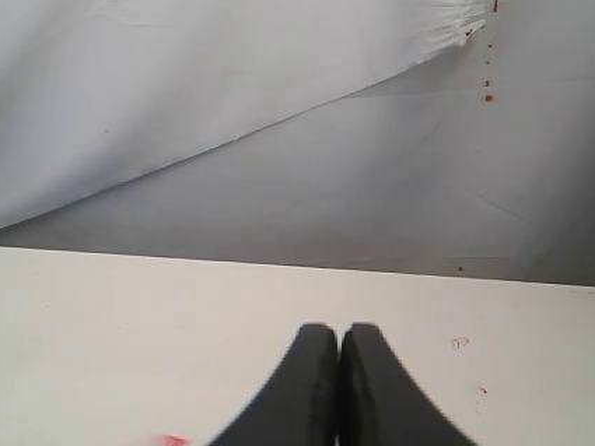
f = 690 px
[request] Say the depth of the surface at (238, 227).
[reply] 98.8 cm
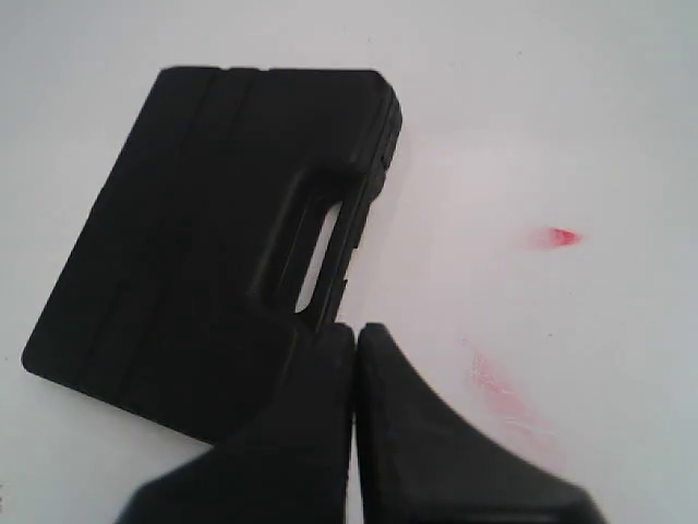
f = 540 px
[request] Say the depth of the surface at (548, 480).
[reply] 5.9 cm
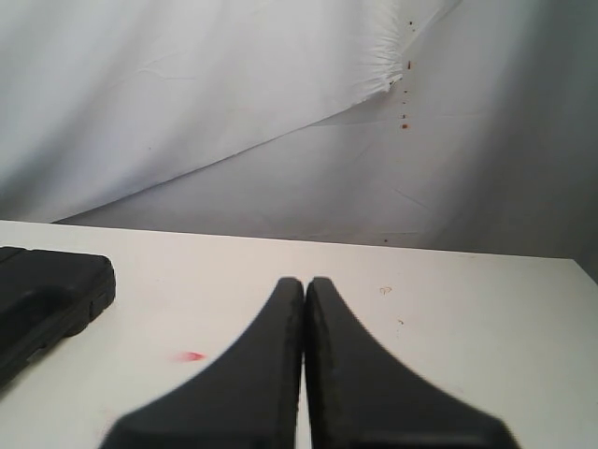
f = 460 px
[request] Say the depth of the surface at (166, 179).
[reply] 96.9 cm
